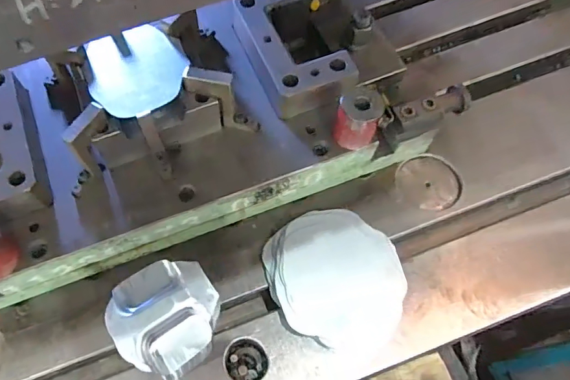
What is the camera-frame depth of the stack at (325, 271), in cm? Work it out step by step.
Edge pixels: (265, 277), (406, 278)
Physical size parallel to the image plane ≈ 17.6 cm
Size in pixels = √((406 - 265)² + (278 - 277)²) = 141 px
Focal length ≈ 440 px
Depth = focal length × physical size / size in pixels = 440 × 17.6 / 141 = 54.9 cm
